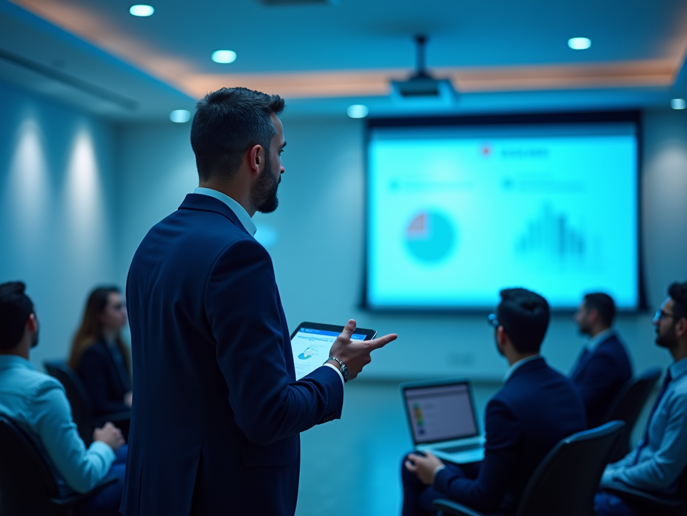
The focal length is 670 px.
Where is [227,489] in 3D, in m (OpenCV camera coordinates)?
(-0.21, 0.42, 1.22)

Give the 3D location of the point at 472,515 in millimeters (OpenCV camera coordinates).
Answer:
(410, 817, 2127)

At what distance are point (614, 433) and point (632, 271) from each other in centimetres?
552

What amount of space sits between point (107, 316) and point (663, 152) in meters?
5.92

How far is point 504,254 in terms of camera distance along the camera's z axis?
7.34 metres

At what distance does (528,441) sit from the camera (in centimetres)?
216

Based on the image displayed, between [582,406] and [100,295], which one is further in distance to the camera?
[100,295]

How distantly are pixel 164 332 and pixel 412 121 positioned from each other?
6.54 m

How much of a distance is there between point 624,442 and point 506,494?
1.35 metres

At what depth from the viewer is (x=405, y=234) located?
24.7ft

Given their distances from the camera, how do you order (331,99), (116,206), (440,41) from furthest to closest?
(116,206), (331,99), (440,41)

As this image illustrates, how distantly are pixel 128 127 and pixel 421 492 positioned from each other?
6.66 meters

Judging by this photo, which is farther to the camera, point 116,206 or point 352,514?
point 116,206

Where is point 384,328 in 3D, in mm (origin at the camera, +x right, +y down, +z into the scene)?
(456, 795, 7527)

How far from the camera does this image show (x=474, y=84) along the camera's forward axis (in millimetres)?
6957

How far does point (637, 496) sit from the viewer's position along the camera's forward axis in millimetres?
2432

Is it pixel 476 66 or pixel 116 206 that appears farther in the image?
pixel 116 206

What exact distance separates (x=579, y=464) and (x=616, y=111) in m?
5.96

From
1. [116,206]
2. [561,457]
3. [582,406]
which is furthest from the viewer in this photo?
[116,206]

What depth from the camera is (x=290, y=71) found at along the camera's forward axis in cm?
674

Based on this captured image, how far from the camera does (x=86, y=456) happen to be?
90.7 inches

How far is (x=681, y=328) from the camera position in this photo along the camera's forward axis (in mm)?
2719

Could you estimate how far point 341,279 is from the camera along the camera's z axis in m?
7.71
